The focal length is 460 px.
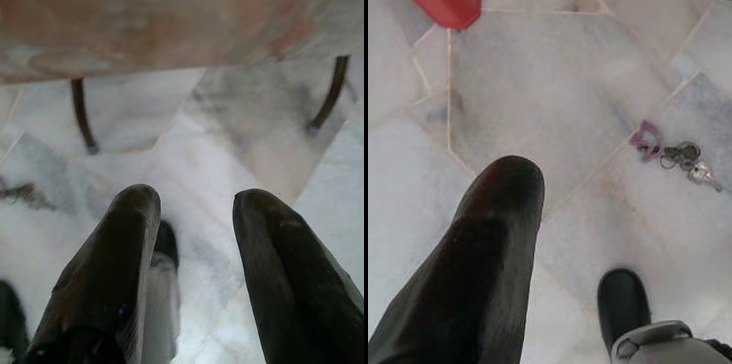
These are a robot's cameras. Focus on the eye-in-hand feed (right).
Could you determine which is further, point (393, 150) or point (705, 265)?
point (393, 150)

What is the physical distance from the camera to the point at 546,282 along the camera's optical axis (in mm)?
668

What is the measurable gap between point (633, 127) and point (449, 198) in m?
0.289

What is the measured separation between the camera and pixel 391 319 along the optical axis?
0.210 ft

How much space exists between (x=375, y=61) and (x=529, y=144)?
264 mm

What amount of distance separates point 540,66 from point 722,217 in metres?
0.347

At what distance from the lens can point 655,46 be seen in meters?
0.661

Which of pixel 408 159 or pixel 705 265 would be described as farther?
pixel 408 159

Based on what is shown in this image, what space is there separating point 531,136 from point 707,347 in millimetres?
450

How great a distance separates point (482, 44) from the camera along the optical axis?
0.696m

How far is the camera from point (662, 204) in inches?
25.57

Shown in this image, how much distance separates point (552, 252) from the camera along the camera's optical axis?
2.193 ft

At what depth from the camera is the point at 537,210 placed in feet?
0.339

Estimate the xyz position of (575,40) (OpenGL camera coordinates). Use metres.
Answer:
(0.037, 0.212, -0.677)

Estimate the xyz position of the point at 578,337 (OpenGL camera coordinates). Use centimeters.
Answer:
(4.1, -22.3, -65.8)

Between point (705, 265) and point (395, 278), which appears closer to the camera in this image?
point (705, 265)

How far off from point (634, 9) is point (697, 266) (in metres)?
0.392

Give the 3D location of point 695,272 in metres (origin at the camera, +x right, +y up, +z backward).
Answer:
(0.208, -0.131, -0.640)

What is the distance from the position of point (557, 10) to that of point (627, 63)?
0.132 m

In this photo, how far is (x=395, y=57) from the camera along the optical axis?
0.712 meters

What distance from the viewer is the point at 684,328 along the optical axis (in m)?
0.377
